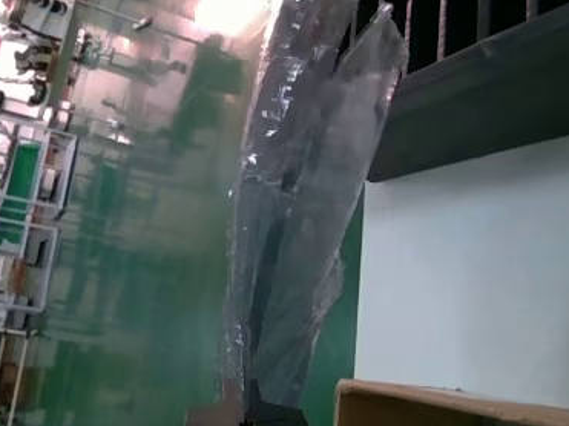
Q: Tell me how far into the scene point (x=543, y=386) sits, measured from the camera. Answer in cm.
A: 47.8 centimeters
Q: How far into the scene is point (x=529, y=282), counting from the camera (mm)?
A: 505 millimeters
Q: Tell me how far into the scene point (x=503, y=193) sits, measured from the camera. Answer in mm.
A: 545 millimeters
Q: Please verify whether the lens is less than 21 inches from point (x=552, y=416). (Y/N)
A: Y
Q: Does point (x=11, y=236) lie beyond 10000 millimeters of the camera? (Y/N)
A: N
